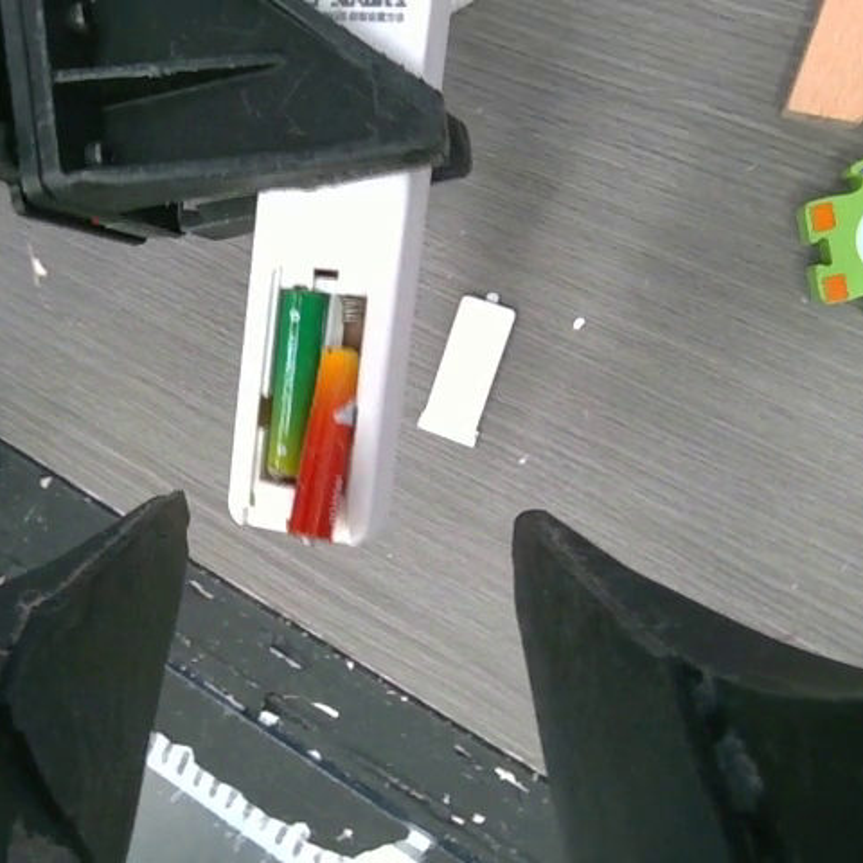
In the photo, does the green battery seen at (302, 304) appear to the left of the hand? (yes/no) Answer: Yes
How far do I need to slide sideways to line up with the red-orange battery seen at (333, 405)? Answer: Left 0.3 centimetres
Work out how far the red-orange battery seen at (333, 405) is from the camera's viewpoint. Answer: 17.3 centimetres
